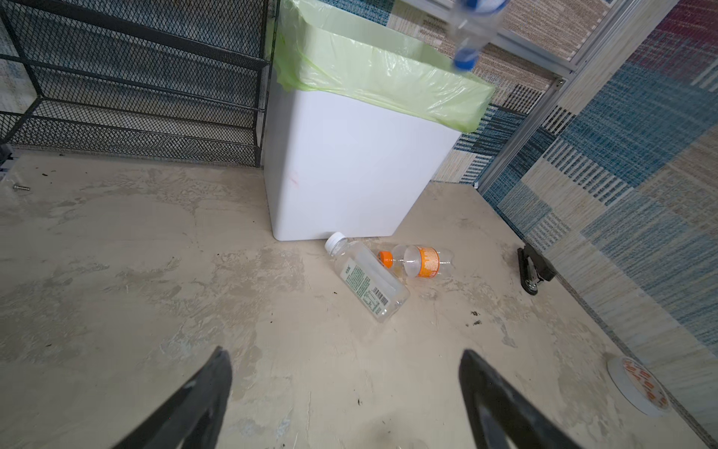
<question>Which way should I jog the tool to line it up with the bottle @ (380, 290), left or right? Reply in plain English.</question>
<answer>The lateral correction needed for the bottle @ (380, 290) is to the right.</answer>
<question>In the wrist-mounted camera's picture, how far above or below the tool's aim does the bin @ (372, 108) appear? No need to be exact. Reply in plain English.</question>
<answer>In end-effector coordinates, the vertical delta from the gripper's pointing axis to the bin is 6 cm up.</answer>
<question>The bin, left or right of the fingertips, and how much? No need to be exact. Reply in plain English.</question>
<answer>I need to move sideways to line up with the bin, and the move is 4 cm right.</answer>
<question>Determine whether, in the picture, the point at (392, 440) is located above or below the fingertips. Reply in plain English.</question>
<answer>The point at (392, 440) appears below the fingertips in the picture.</answer>
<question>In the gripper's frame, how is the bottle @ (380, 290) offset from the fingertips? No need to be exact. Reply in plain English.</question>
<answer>In the gripper's frame, the offset from the fingertips to the bottle @ (380, 290) is 6 cm right, 18 cm down and 24 cm forward.</answer>
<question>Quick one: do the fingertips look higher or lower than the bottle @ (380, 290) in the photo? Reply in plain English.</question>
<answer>The fingertips are lower in the photo.</answer>
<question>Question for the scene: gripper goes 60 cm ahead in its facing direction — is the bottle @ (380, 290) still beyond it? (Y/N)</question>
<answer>N.</answer>
